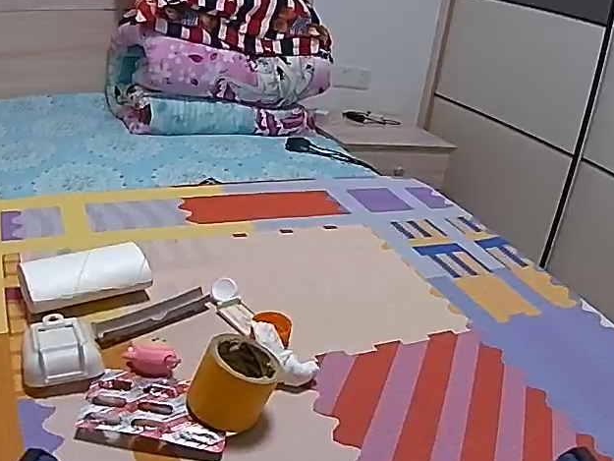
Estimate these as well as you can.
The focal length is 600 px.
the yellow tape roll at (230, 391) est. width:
4.4 cm
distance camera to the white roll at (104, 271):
44.0 cm
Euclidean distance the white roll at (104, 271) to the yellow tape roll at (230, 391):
16.5 cm
